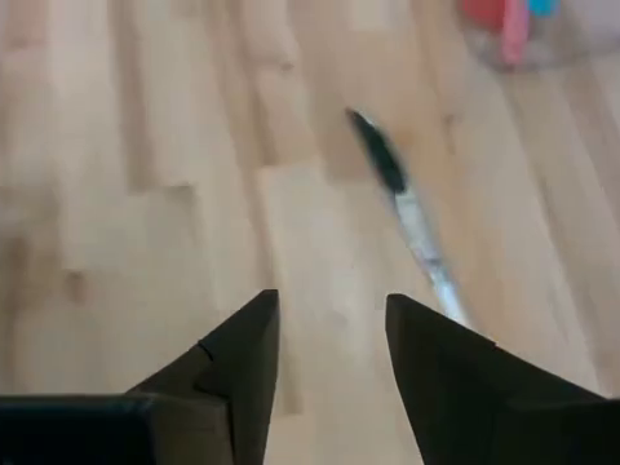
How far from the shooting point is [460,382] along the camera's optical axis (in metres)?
0.069

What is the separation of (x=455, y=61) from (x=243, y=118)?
156 millimetres

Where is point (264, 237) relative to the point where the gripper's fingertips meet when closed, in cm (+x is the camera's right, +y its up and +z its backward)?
(-3.6, 1.7, -15.8)

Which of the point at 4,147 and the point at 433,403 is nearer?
the point at 433,403

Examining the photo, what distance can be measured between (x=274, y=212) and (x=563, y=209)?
188 millimetres

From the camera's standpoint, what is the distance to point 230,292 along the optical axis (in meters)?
0.259

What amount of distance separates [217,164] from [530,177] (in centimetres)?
20.8

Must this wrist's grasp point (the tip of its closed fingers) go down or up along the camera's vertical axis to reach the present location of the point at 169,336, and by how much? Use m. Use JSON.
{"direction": "down", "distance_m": 0.043}

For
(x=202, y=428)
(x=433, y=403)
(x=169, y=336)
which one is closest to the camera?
(x=202, y=428)

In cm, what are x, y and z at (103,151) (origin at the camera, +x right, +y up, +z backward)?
(-14.1, 5.5, -28.0)

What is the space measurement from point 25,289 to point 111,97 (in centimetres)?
14.2

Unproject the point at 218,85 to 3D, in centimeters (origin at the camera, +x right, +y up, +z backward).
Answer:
(-6.5, 10.3, -29.4)

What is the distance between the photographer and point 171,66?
0.297 m

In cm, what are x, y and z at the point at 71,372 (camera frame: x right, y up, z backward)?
(-14.4, -8.5, -24.5)

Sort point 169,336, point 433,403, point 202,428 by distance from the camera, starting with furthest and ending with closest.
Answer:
1. point 169,336
2. point 433,403
3. point 202,428

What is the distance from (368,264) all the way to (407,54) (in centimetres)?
15.5

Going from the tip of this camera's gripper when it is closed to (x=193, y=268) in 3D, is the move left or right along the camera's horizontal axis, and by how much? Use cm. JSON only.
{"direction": "left", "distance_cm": 8.0}

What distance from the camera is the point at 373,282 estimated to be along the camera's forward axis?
262 millimetres

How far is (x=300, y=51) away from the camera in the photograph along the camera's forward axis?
0.990 ft

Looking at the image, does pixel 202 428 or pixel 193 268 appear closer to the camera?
pixel 202 428

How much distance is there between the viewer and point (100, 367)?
0.246 metres

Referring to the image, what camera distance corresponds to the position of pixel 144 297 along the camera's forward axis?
0.257 meters

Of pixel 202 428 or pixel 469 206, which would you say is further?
pixel 469 206

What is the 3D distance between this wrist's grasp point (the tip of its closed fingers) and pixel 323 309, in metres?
0.150

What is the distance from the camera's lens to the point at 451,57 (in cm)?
30.3

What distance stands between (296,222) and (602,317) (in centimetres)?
19.7

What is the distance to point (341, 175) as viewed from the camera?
27.9 cm
